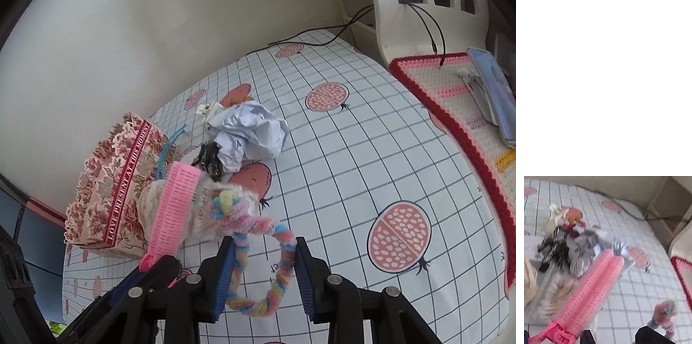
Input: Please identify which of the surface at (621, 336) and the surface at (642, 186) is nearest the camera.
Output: surface at (621, 336)
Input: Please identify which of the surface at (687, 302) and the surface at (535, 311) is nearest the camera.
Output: surface at (535, 311)
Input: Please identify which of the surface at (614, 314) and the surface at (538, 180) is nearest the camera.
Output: surface at (614, 314)
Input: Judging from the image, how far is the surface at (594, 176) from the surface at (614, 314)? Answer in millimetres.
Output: 579
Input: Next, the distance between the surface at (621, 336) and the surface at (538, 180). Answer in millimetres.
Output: 656
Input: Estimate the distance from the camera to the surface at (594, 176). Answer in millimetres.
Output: 683
